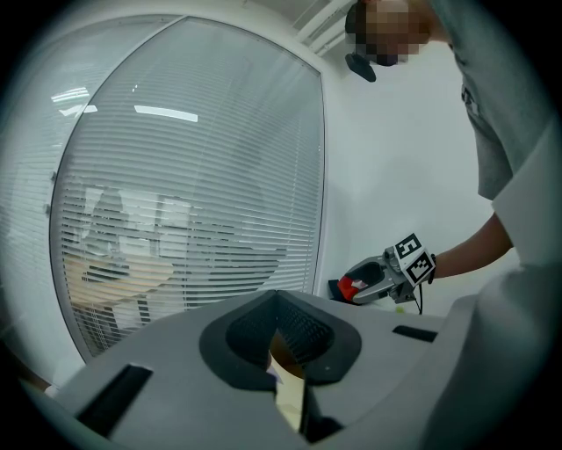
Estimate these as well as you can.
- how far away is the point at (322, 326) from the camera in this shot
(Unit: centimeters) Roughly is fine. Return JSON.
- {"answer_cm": 6}
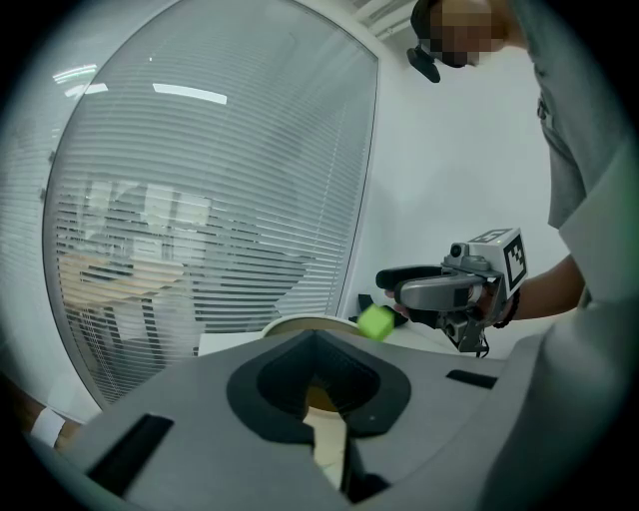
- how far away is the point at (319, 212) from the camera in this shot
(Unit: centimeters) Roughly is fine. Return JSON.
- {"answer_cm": 55}
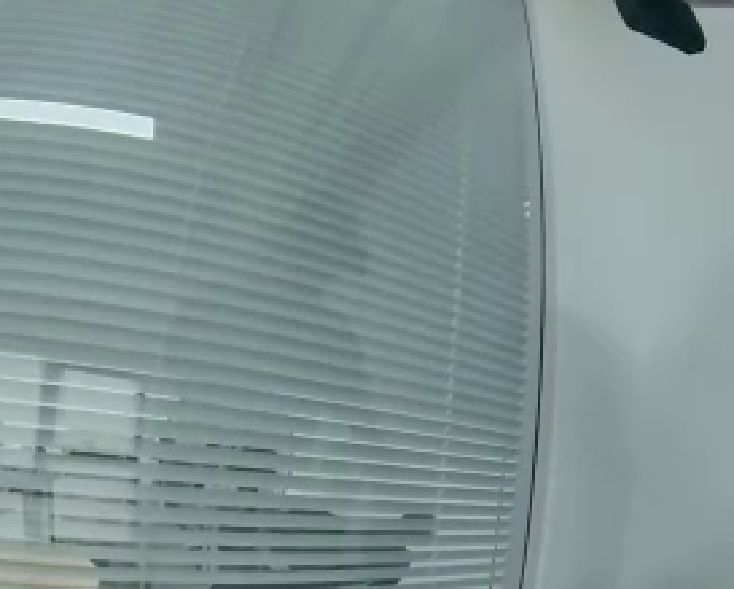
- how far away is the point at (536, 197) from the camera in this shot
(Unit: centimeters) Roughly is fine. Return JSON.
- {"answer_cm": 83}
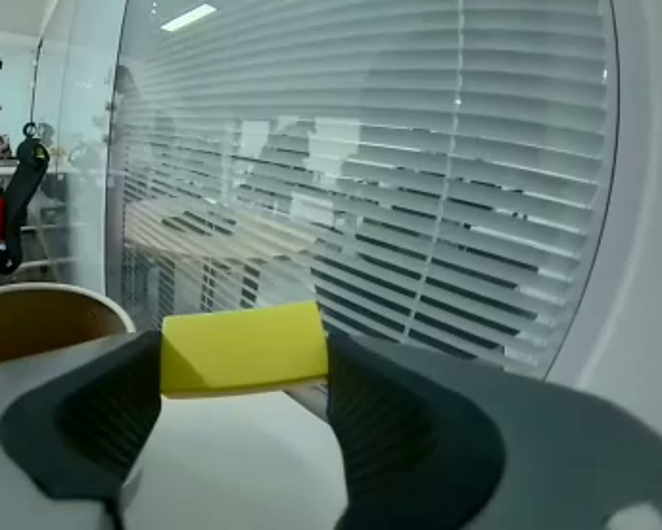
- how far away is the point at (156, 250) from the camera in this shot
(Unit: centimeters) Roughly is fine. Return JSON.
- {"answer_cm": 66}
